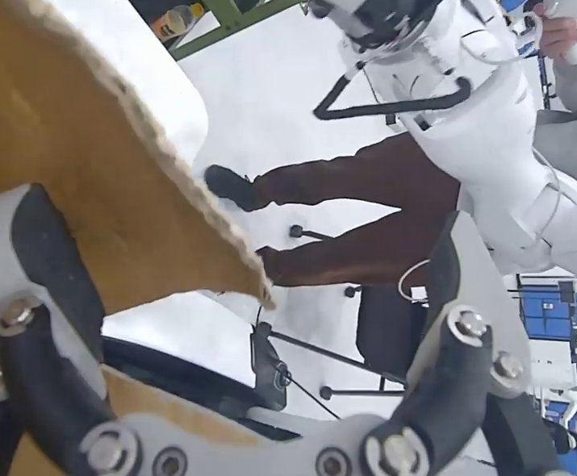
Point (353,250) is at a depth of 1043 millimeters.
Relative to the camera, point (58,398) sits at a depth of 67 millimeters.
The distance between the lens and point (152,364) is 781 millimeters.
The distance between the lens and point (286,269) is 1199 millimeters.
From where the picture was taken, point (21,407) is about 66 millimeters away.
Point (135,334) lies at roughly 689 millimeters from the camera.
Going straight from point (288,110) to point (21,407) covers 1818 millimeters.
The camera sees point (288,110) at a depth of 1771 millimeters.
